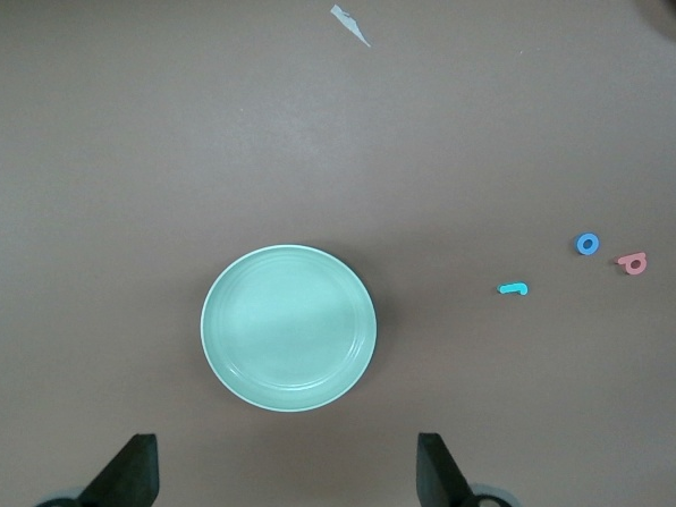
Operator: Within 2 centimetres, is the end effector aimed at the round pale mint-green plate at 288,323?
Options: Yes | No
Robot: No
